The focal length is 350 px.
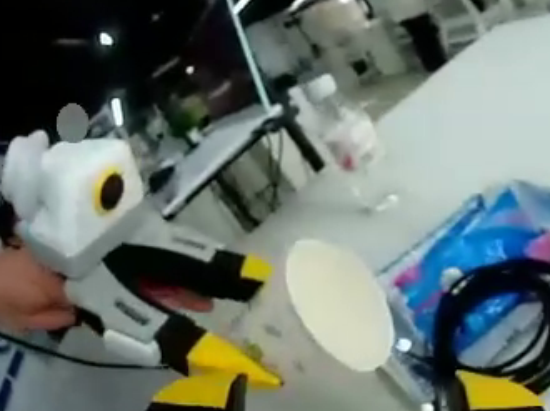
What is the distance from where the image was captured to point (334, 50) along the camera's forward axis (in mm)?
4429

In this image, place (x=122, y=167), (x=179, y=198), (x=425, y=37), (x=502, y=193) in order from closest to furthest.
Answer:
(x=122, y=167) < (x=502, y=193) < (x=179, y=198) < (x=425, y=37)

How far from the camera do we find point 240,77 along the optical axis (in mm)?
602

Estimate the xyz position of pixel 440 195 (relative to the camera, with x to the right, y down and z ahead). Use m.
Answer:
(0.189, -0.012, 0.372)

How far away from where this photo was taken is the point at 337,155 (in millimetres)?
404

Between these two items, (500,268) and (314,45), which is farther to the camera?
(314,45)

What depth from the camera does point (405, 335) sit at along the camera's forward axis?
0.230 metres

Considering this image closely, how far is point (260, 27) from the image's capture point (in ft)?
14.914

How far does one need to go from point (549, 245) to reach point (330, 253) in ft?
0.556

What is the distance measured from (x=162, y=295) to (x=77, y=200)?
0.098 meters

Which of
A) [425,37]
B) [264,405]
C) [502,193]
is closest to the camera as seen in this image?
[502,193]

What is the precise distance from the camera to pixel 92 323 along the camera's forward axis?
0.587 feet

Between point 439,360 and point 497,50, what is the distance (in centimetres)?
79.1

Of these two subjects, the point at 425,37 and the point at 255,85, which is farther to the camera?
the point at 425,37

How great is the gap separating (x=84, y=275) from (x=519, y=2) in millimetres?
3904

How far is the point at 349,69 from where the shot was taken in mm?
4459

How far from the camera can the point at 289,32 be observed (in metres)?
4.507

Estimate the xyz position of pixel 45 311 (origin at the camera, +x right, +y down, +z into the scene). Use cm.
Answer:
(-17.3, 7.5, 21.2)

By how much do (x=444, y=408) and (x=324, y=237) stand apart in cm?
29.6

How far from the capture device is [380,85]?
3.874 m

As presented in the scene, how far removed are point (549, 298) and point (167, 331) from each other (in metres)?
0.233

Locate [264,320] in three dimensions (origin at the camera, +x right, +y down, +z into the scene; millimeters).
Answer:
(-6, 56, 167)
